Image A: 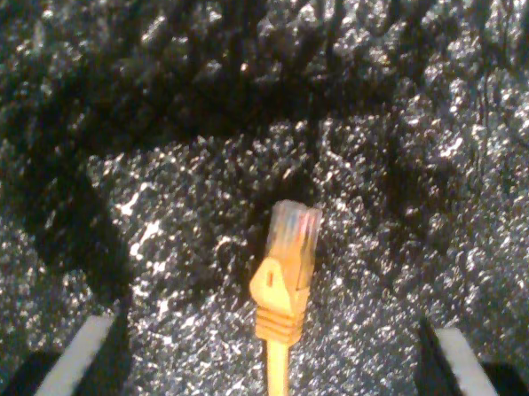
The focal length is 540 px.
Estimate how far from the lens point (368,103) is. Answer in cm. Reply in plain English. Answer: Point (368,103) is at a depth of 14.1 cm.
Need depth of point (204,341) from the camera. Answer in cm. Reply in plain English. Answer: Point (204,341) sits 16.5 cm from the camera.
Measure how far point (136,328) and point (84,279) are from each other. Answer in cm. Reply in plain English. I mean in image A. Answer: From point (136,328) to point (84,279) it is 2.2 cm.
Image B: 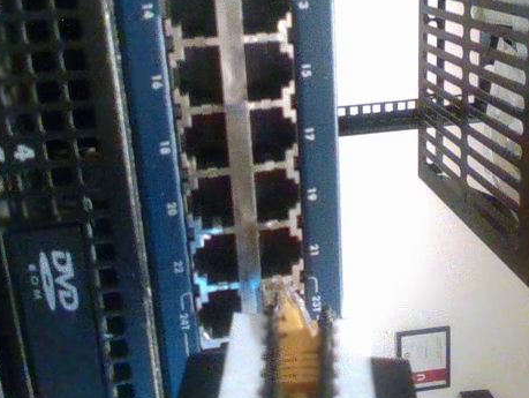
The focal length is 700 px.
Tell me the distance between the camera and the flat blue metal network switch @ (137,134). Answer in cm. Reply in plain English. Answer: The flat blue metal network switch @ (137,134) appears at a camera distance of 14.8 cm.
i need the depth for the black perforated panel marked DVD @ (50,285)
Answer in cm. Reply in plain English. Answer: Along the camera's viewing axis, the black perforated panel marked DVD @ (50,285) is 14.8 cm out.
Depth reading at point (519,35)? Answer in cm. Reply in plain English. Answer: In this image, the depth of point (519,35) is roughly 39.3 cm.
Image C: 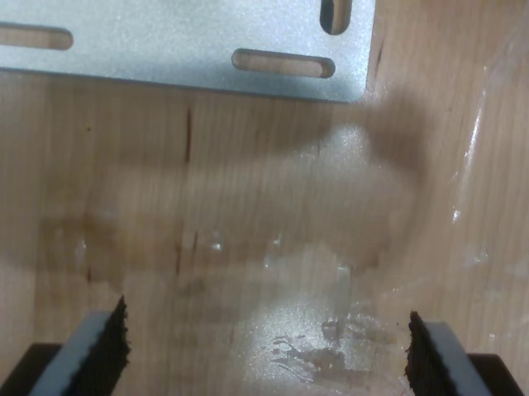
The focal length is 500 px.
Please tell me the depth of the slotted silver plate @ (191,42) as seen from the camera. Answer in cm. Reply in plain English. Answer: Along the camera's viewing axis, the slotted silver plate @ (191,42) is 14.9 cm out.
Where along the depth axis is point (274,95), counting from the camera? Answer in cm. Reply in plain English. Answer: In this image, the depth of point (274,95) is roughly 15.5 cm.
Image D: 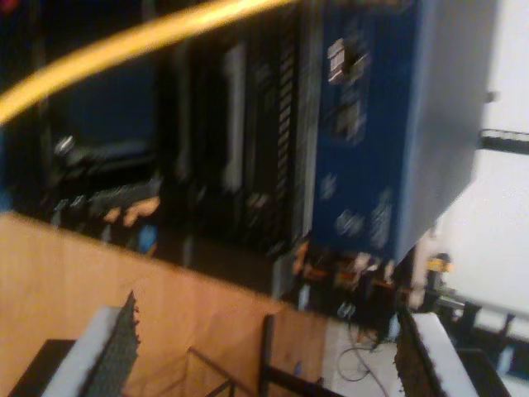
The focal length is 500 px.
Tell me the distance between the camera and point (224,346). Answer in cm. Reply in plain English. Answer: In this image, the depth of point (224,346) is roughly 180.7 cm.
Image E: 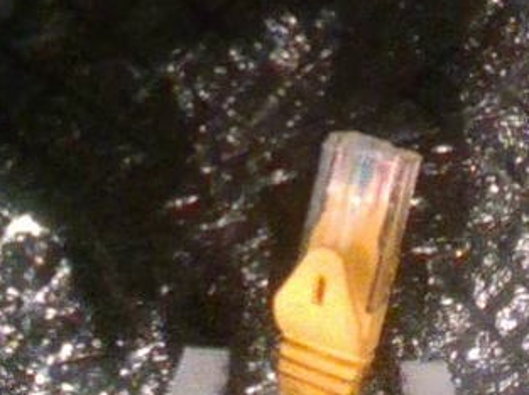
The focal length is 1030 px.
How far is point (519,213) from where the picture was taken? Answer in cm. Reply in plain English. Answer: Relative to the camera, point (519,213) sits at a depth of 15.2 cm.
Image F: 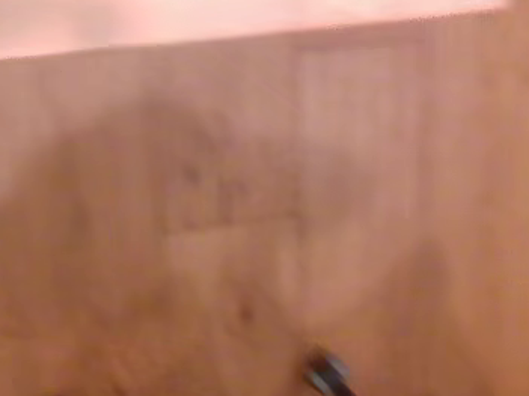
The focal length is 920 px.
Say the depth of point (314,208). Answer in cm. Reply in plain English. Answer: Seen from the camera, point (314,208) lies at a depth of 31.1 cm.
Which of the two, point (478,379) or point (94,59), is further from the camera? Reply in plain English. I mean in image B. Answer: Of point (478,379) and point (94,59), the one sitting further away is point (478,379).
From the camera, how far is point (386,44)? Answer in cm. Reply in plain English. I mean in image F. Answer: Point (386,44) appears at a camera distance of 30.1 cm.
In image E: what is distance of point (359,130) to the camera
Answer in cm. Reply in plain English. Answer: The picture puts point (359,130) at a depth of 14.1 cm.
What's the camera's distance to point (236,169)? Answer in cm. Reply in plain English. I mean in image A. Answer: Point (236,169) is at a depth of 14.4 cm.
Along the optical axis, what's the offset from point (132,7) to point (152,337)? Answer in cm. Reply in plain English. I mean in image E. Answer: Taking point (132,7) as the reference, point (152,337) is farther away by 2.5 cm.
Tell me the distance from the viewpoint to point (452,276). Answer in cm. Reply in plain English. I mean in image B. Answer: Point (452,276) is at a depth of 356.9 cm.
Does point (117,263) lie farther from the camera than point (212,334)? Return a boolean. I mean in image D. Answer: False
